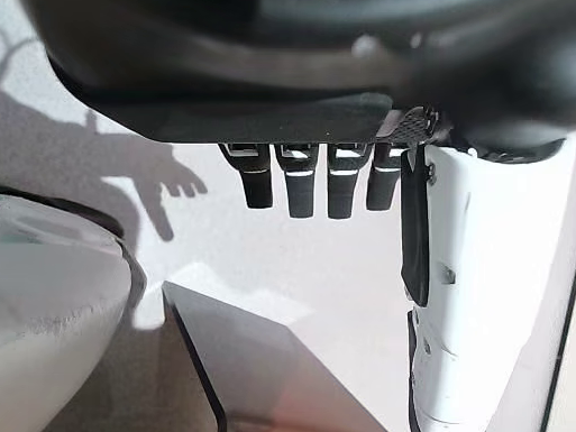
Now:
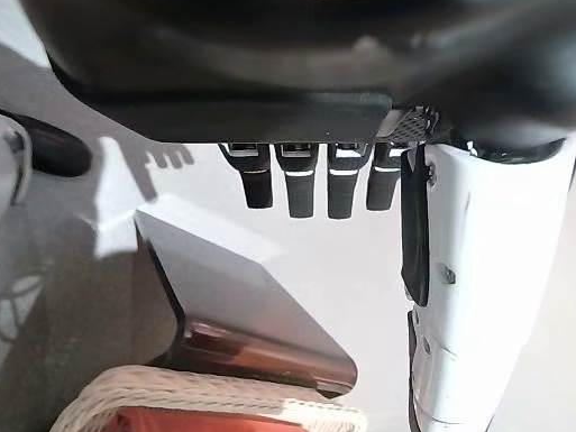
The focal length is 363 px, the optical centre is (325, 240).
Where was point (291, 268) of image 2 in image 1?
[317, 329]
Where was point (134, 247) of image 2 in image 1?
[161, 319]
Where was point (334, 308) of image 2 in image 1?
[362, 368]
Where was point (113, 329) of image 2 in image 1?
[138, 406]
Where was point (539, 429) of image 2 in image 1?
out of view
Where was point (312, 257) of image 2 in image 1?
[339, 316]
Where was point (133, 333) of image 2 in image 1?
[157, 409]
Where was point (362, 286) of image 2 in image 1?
[390, 343]
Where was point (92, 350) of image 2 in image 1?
[116, 430]
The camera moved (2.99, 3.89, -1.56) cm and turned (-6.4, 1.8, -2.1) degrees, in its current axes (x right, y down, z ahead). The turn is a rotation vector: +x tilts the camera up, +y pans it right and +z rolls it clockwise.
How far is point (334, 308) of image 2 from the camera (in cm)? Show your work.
In image 1: (362, 368)
Lens distortion: small
Corrected for the turn = (362, 368) rotated by (6.4, -1.8, 2.1) degrees = (346, 325)
Parallax in y = 325 - 308 = 17 px
Pixels from centre = 325 - 240 = 85 px
Depth = (focal length × move down - pixels from centre × move ahead) / parallax = (363 × 3.89 - 85 × (-1.56)) / 17 = (1412.07 - (-132.6)) / 17 = 1544.67 / 17 = 90.9 cm
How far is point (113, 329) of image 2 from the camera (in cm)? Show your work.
In image 1: (138, 406)
Lens distortion: small
Corrected for the turn = (138, 406) rotated by (6.4, -1.8, 2.1) degrees = (127, 355)
Parallax in y = 355 - 329 = 26 px
Pixels from centre = 355 - 240 = 115 px
Depth = (focal length × move down - pixels from centre × move ahead) / parallax = (363 × 3.89 - 115 × (-1.56)) / 26 = (1412.07 - (-179.4)) / 26 = 1591.47 / 26 = 61.2 cm
